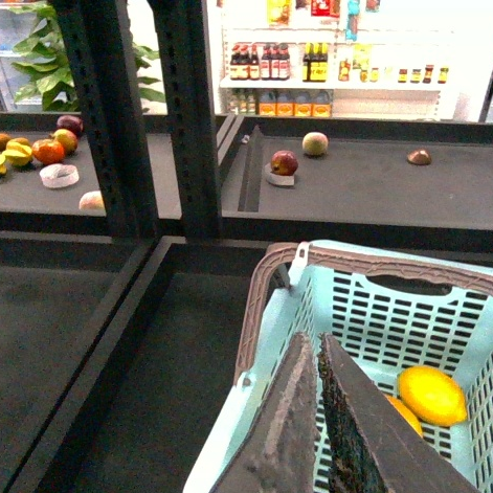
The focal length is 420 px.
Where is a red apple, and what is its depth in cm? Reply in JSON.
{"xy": [284, 161], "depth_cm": 116.7}
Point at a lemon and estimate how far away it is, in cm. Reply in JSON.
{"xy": [428, 391], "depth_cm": 50.4}
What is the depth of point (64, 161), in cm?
132.5
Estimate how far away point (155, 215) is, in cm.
83.1
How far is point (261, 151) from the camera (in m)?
1.38
